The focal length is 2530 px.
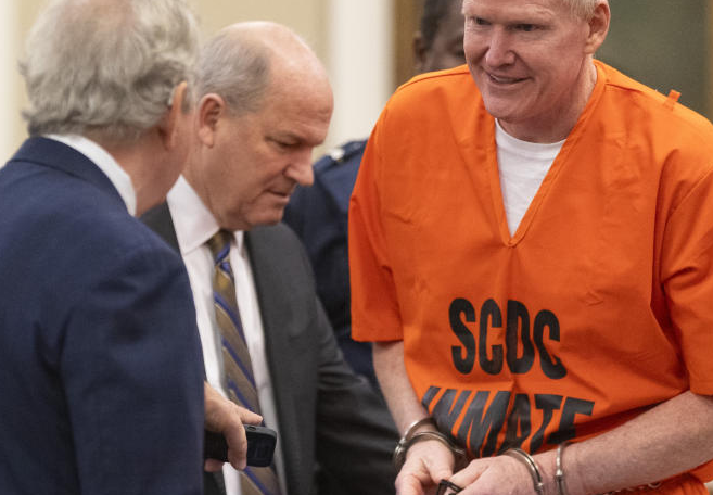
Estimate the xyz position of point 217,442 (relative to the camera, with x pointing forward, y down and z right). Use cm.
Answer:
(399, 31, -22)

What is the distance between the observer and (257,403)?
5.17 metres

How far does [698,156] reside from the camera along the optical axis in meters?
3.92

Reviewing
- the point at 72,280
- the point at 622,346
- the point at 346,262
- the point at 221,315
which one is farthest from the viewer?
the point at 346,262

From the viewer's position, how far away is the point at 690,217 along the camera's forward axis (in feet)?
12.8

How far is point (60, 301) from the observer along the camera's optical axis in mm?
3195

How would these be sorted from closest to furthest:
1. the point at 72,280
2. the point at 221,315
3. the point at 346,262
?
the point at 72,280 → the point at 221,315 → the point at 346,262

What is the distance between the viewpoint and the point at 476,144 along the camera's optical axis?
4.38m

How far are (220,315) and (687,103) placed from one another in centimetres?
658

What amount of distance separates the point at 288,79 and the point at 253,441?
1530mm

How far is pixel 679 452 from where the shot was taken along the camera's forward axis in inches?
156

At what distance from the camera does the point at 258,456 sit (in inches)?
161

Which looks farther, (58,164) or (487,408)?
(487,408)

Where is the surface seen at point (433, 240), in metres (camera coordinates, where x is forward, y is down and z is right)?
(4.39, -0.01, 0.13)

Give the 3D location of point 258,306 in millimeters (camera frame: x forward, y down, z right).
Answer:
(5312, 124, -205)

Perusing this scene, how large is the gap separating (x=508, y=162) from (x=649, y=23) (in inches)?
275

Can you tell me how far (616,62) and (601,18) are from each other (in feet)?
23.9

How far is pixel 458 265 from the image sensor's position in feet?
14.1

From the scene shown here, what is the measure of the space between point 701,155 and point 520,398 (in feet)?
1.79

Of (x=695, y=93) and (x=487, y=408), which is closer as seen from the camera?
(x=487, y=408)

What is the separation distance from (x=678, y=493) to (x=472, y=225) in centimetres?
57

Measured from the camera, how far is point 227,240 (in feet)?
17.6

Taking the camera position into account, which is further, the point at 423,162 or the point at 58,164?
the point at 423,162
